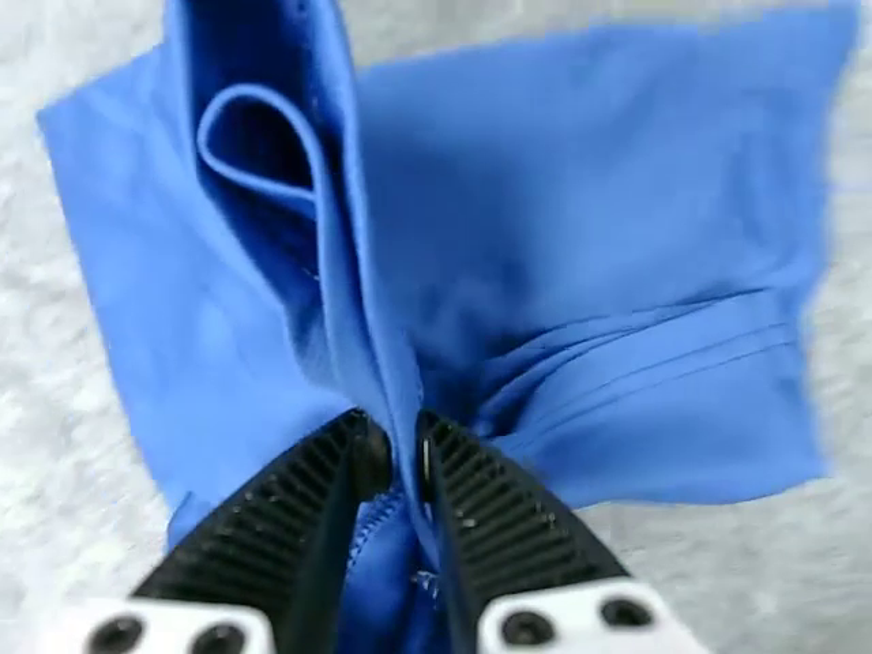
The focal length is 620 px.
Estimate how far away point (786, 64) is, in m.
0.196
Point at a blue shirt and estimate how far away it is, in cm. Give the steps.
Position in the image: (587, 244)
Endpoints: (100, 327), (801, 327)
Size in the image = 801 - 100 = 701 px
True size ≈ 22.4 cm
Distance from the camera = focal length * true size / size in the image = 620 * 22.4 / 701 = 19.8 cm
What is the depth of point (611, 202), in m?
0.192
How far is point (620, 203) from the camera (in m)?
0.193
